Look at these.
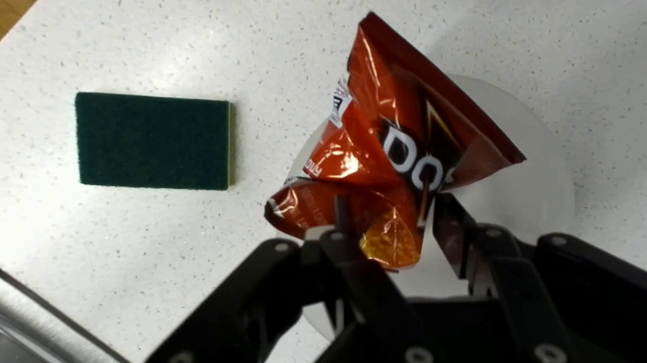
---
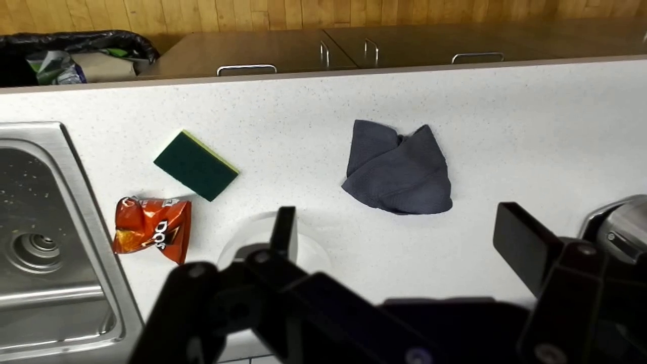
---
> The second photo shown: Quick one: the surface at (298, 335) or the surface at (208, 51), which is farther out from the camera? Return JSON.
{"result": "surface at (208, 51)"}
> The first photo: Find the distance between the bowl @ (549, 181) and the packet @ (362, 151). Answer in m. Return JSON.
{"result_m": 0.163}
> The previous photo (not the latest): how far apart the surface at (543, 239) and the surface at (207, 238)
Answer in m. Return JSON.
{"result_m": 0.261}
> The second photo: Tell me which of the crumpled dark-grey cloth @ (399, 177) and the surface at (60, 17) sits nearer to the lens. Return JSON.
{"result": "crumpled dark-grey cloth @ (399, 177)"}
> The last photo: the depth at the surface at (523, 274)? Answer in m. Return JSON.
{"result_m": 0.139}
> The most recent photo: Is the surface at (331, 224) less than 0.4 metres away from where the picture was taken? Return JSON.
{"result": false}
